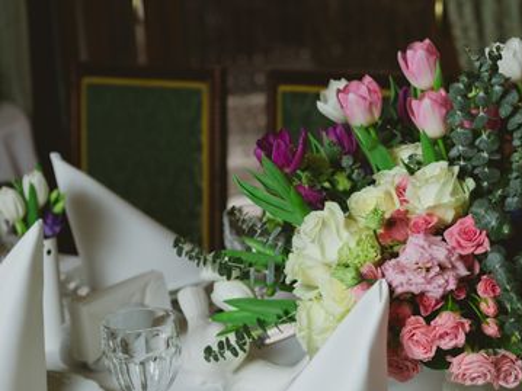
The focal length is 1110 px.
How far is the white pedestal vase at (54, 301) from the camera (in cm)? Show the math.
Opposite edges: (50, 238), (55, 350)
True span ≈ 15.3 cm
Span in pixels = sqrt((55 - 50)^2 + (350 - 238)^2) = 112 px
Distance from the camera = focal length * true span / span in pixels = 1110 * 15.3 / 112 = 151.6 cm
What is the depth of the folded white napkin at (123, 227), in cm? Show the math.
Opposite edges: (55, 178), (202, 280)
True span ≈ 26.6 cm
Span in pixels = sqrt((202 - 55)^2 + (280 - 178)^2) = 179 px
Distance from the camera = focal length * true span / span in pixels = 1110 * 26.6 / 179 = 164.9 cm
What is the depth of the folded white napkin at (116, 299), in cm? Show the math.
Opposite edges: (70, 336), (170, 301)
True span ≈ 13.4 cm
Span in pixels = sqrt((170 - 70)^2 + (336 - 301)^2) = 106 px
Distance from the camera = focal length * true span / span in pixels = 1110 * 13.4 / 106 = 140.3 cm
